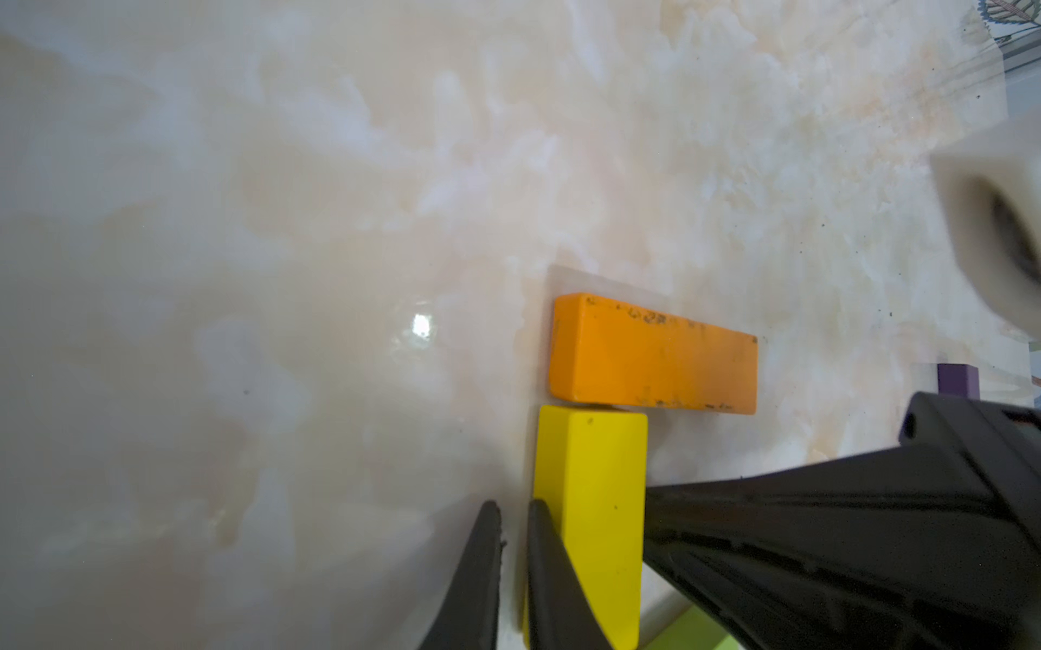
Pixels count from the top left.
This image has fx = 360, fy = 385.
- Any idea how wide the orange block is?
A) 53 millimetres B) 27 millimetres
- B
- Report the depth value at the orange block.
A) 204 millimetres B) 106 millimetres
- B
